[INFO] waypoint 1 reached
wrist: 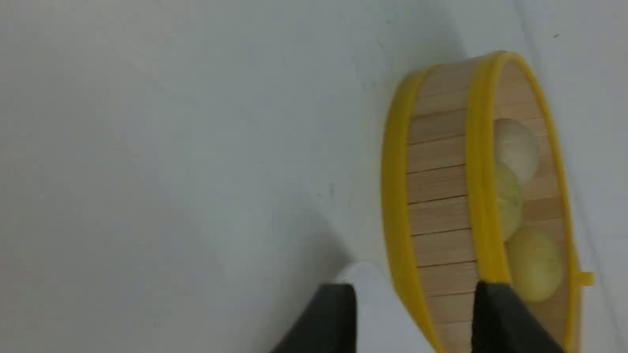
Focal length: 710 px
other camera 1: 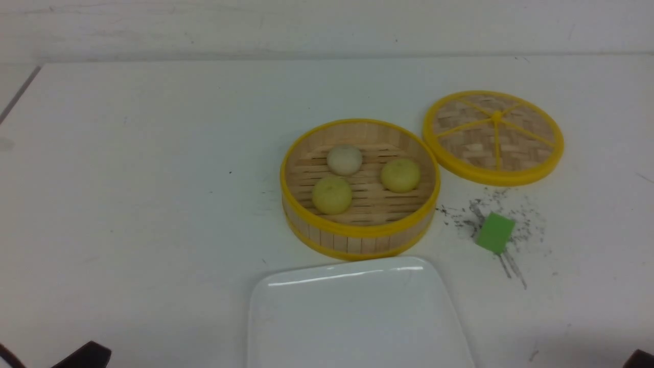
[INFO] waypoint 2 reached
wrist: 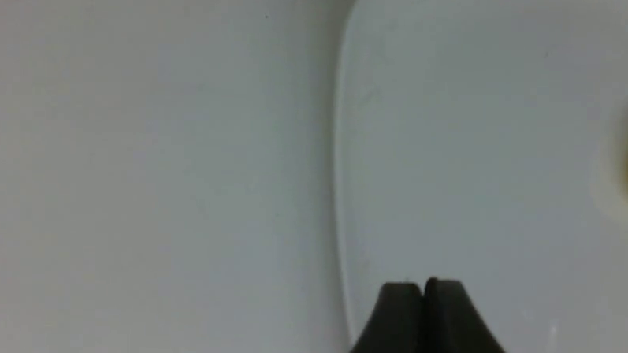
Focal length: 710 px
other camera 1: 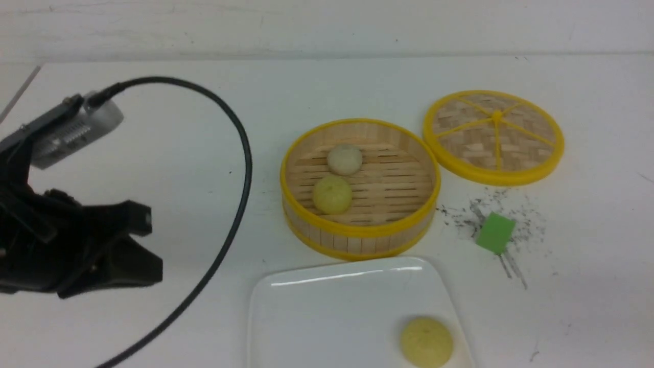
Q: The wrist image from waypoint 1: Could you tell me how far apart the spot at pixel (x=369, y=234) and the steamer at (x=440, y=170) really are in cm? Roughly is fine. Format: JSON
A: {"estimate_cm": 5}
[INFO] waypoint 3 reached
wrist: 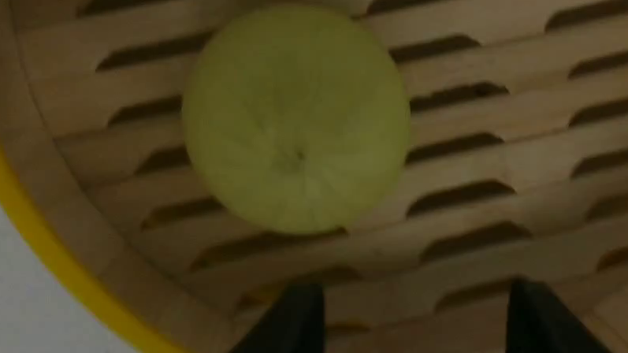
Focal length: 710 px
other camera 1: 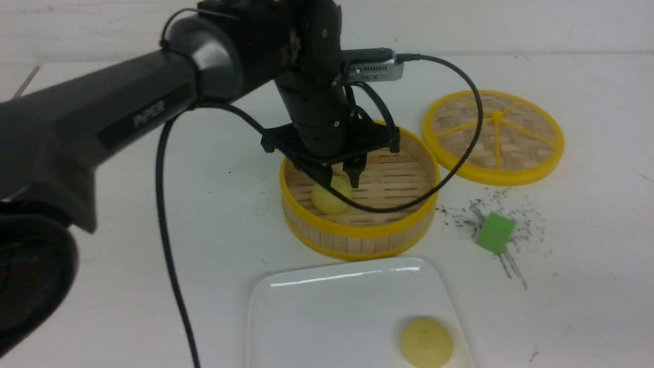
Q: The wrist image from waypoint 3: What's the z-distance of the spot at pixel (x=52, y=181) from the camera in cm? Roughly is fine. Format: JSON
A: {"estimate_cm": 18}
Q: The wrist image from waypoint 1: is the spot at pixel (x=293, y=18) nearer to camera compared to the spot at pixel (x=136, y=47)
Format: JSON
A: {"estimate": false}
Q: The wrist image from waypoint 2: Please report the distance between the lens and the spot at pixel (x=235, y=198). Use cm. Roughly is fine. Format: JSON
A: {"estimate_cm": 28}
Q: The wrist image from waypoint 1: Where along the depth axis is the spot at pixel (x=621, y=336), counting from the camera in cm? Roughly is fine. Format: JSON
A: {"estimate_cm": 104}
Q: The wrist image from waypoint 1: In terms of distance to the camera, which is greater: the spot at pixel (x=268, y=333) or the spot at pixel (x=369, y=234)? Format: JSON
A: {"estimate": "spot at pixel (x=369, y=234)"}
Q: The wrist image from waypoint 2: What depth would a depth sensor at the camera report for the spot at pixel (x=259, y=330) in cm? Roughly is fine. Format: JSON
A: {"estimate_cm": 29}
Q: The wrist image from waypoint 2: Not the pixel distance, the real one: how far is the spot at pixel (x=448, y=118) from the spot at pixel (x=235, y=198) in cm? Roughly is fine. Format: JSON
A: {"estimate_cm": 10}
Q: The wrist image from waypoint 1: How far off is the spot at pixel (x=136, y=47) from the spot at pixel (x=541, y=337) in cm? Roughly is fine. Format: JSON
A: {"estimate_cm": 19}
